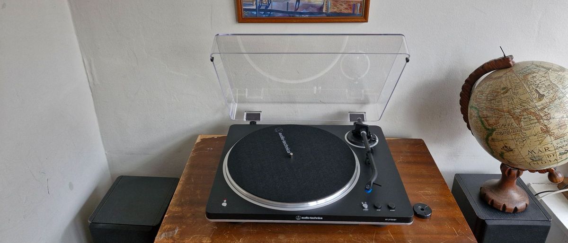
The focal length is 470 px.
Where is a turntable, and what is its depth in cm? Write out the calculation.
Location: (307, 148)
Opposite edges: (304, 36), (311, 221)
Span in pixels = √((311 - 304)² + (221 - 36)²) = 185 px
Actual span ≈ 39.9 cm
Depth = focal length × actual span / span in pixels = 470 × 39.9 / 185 = 101.4 cm
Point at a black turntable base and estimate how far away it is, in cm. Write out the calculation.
Location: (306, 177)
Opposite edges: (217, 172), (403, 187)
Span in pixels = √((403 - 217)² + (187 - 172)²) = 187 px
Actual span ≈ 36.3 cm
Depth = focal length × actual span / span in pixels = 470 × 36.3 / 187 = 91.2 cm
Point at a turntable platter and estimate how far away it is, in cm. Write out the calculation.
Location: (291, 167)
Opposite edges: (223, 166), (358, 168)
Span in pixels = √((358 - 223)² + (168 - 166)²) = 135 px
Actual span ≈ 27.0 cm
Depth = focal length × actual span / span in pixels = 470 × 27.0 / 135 = 94.0 cm
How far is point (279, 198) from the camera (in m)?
0.863
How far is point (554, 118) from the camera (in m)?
0.856
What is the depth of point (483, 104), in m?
0.927
